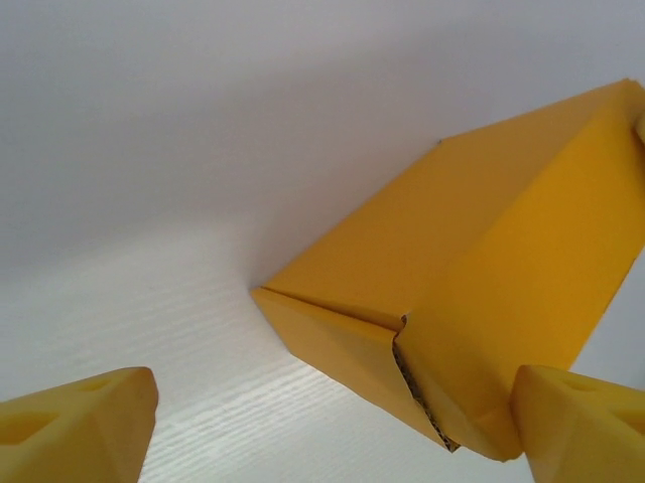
- Measure the straight-line distance from the point at 473,462 to the point at 369,284.
[a] 37.1 cm
[b] 21.2 cm
- [b] 21.2 cm
- By what amount is the point at 622,101 deeper than the point at 461,317?
[a] 47.0 cm
[b] 4.7 cm
[c] 21.9 cm
[d] 10.2 cm
- [b] 4.7 cm
- Is the point at 38,73 nearer the camera than the point at 369,284, or is it the reverse?
[a] the point at 369,284
[b] the point at 38,73
- [a] the point at 369,284
- Not the pixel distance, the real one: how far is the point at 538,393 from the point at 622,101?
[a] 22.9 cm
[b] 12.4 cm
- [b] 12.4 cm
- Now find how far the point at 275,420 is from the point at 461,317.
[a] 3.2 cm
[b] 24.8 cm
[c] 12.5 cm
[d] 6.3 cm
- [c] 12.5 cm
